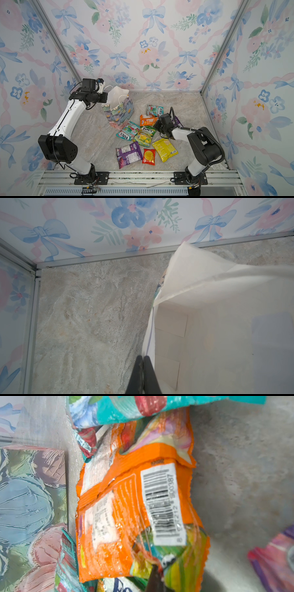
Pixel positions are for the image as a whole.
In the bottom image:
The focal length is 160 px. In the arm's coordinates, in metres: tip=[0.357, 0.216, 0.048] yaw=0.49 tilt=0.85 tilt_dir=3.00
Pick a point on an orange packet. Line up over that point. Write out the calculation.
Orange packet: pixel (122, 513)
Going straight down, the gripper lands at: (159, 576)
Gap right in the picture ≈ -0.019 m
Gap up in the picture ≈ 0.033 m
Picture right, in the arm's axes = (cos(yaw), sin(yaw)) = (cos(0.49), sin(0.49)) = (0.882, 0.471)
Picture up, in the arm's axes = (-sin(yaw), cos(yaw)) = (-0.471, 0.882)
Move = gap right × picture right + gap up × picture up = -0.019 × (0.882, 0.471) + 0.033 × (-0.471, 0.882) = (-0.032, 0.020) m
Goal = tip + move = (0.357, 0.216) + (-0.032, 0.020) = (0.325, 0.236) m
Length of the move = √((-0.032)² + 0.020²) = 0.038 m
Lined up already (within 0.02 m)? 0.038 ≥ 0.02, so no
